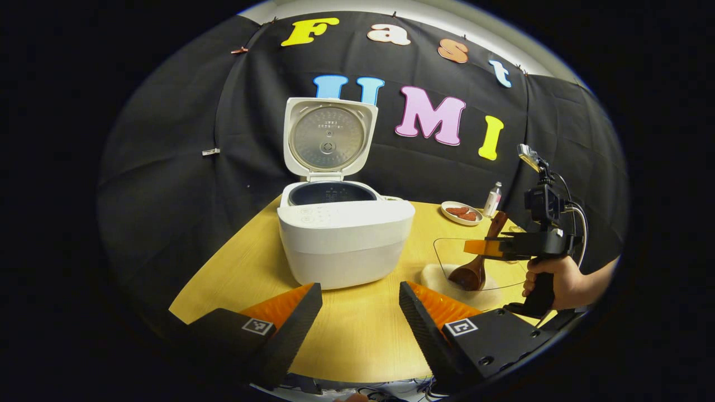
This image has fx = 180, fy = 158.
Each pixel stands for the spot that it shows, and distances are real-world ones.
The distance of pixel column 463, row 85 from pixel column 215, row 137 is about 1326 mm.
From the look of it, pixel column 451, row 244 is 514 mm from the camera.
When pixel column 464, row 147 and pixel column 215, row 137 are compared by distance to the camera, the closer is pixel column 215, row 137.
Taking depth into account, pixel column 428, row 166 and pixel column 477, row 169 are 333 mm apart.
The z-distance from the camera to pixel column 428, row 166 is 834 mm.
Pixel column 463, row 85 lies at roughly 612 mm from the camera.
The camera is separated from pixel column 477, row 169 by 838 mm.
